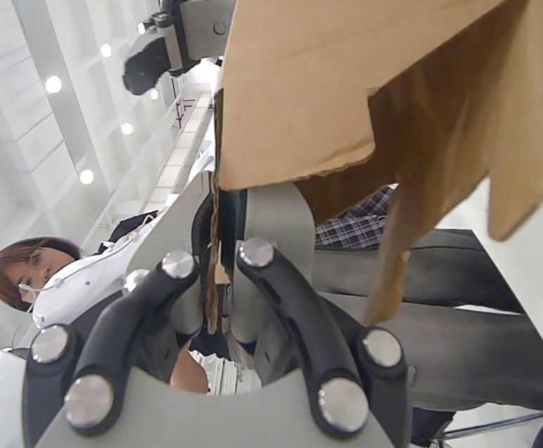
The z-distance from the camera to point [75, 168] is 456 cm.
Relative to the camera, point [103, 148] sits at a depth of 505 cm.
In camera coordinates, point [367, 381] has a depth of 7 cm.
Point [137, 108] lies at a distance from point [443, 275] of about 614 cm.
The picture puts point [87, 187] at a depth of 487 cm.
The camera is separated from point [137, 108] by 573 cm.
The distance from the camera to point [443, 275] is 74 cm.
